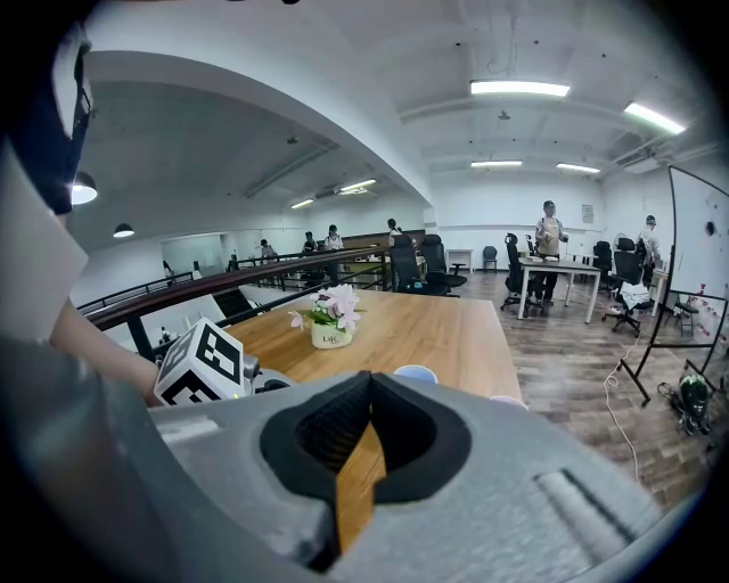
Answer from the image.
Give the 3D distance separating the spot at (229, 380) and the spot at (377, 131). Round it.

approx 285 cm

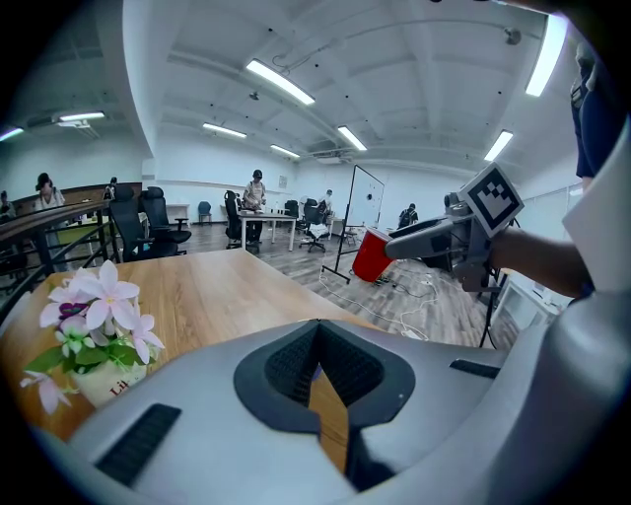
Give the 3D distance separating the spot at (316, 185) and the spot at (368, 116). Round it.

approx 319 cm

